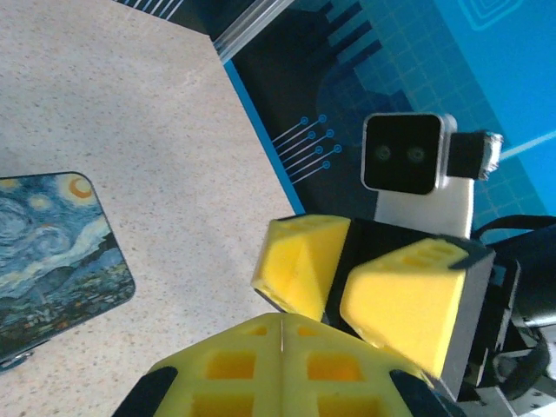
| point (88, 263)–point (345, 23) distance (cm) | 64.7 |
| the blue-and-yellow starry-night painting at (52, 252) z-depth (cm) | 26.6 |
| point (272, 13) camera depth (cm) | 73.2 |
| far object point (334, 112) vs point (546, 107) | point (334, 112) |
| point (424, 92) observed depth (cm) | 62.8 |
